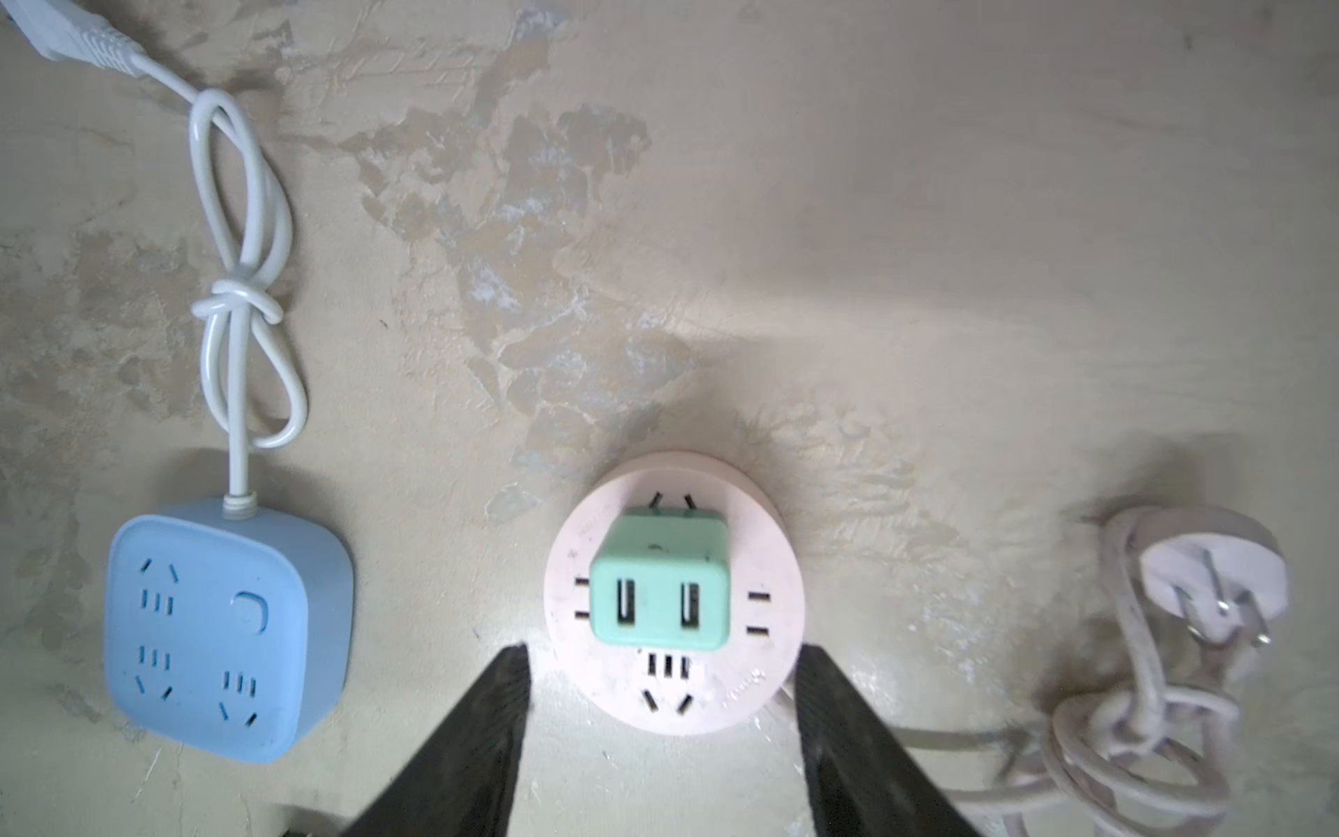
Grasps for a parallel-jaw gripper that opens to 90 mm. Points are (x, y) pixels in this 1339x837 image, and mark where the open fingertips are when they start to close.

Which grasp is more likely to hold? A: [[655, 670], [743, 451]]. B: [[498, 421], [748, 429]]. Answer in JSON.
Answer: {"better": "A", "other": "misses"}

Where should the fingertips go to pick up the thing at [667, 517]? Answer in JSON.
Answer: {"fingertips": [[547, 516], [798, 524]]}

